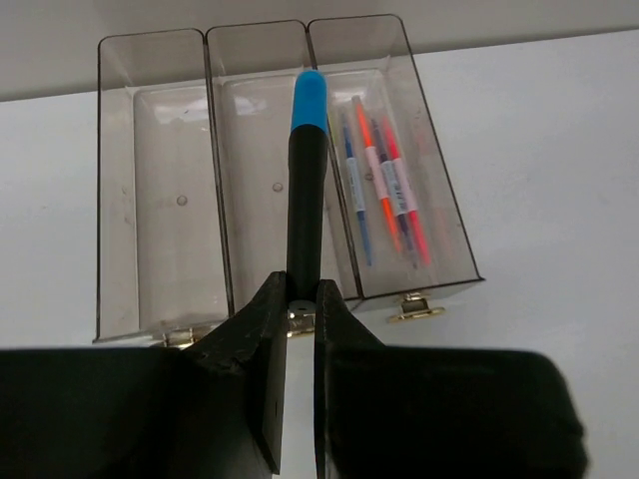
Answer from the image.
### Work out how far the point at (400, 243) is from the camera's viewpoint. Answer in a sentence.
It's roughly 31.4 cm from the lens.

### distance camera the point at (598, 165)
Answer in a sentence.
I'd estimate 35.0 cm.

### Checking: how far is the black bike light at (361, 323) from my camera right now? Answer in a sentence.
I can't answer that: there isn't a black bike light in the photo.

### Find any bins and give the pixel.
(165, 200)

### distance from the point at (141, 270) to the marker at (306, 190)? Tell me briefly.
About 20.1 cm, straight-line.

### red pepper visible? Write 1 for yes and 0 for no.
0

